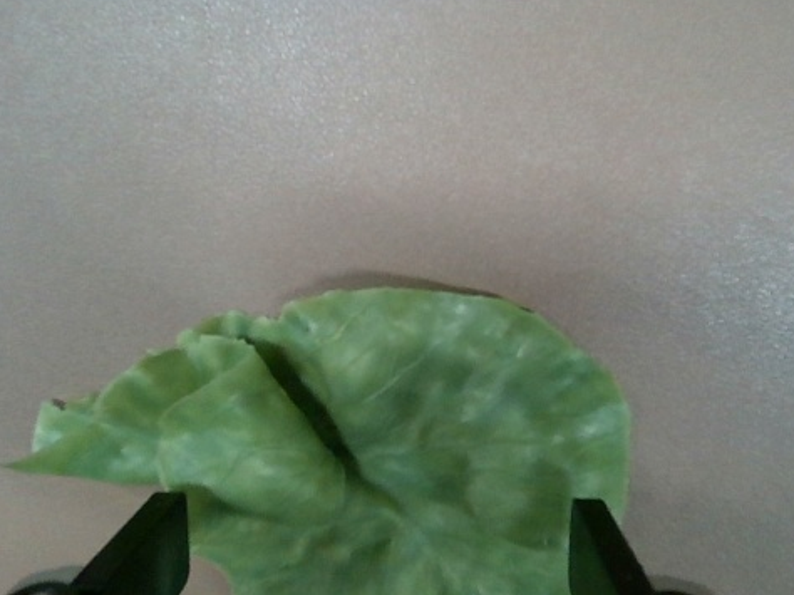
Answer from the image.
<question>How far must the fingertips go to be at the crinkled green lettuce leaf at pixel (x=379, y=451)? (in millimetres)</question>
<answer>22 millimetres</answer>
